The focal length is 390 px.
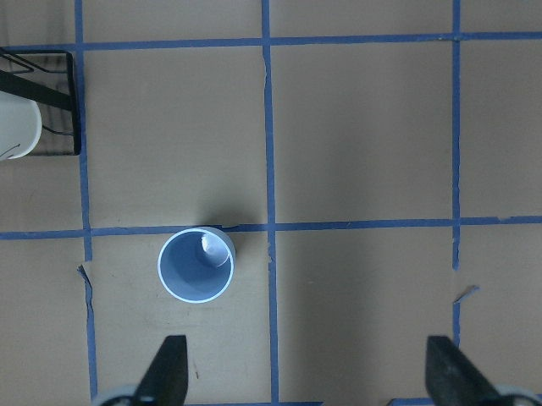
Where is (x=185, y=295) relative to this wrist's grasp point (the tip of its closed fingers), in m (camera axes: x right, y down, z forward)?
(-0.106, 0.040, 0.261)

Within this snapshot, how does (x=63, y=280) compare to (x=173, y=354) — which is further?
(x=63, y=280)

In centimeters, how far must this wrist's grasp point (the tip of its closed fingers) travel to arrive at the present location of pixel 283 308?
36.5

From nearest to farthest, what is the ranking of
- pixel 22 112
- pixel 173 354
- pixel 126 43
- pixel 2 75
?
pixel 173 354 < pixel 2 75 < pixel 22 112 < pixel 126 43

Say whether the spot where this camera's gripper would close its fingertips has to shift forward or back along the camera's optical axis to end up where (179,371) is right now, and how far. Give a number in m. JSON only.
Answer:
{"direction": "back", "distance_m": 0.027}

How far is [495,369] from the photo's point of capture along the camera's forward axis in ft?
1.705

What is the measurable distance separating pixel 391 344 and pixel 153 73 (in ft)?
1.543

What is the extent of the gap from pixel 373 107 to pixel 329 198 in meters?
0.130

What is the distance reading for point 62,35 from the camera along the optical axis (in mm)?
501

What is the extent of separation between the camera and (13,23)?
50.0 cm

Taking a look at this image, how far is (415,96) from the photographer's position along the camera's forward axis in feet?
1.655

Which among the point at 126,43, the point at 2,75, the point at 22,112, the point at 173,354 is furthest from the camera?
the point at 126,43

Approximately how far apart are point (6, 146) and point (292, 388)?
0.441 m

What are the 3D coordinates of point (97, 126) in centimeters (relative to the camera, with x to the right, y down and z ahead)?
(-22.6, -10.1, 50.6)

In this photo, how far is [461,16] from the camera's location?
19.70 inches

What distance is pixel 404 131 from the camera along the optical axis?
50.7 centimetres

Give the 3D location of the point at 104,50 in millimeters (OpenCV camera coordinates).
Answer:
(-216, -198, 502)

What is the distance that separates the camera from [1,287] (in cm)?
51.5

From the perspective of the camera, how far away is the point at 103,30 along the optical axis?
501 mm

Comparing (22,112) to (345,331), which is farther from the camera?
(345,331)

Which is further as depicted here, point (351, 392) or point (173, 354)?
point (351, 392)

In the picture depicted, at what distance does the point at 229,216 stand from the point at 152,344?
198mm

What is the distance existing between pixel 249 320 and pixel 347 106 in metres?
0.307

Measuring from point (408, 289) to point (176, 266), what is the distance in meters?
0.298

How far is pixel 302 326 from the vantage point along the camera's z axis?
0.517m

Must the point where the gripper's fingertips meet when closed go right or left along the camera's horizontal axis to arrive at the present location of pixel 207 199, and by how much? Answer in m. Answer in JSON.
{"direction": "left", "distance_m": 0.097}

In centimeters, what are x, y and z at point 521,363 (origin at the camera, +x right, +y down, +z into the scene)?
(33.0, 21.1, 51.9)
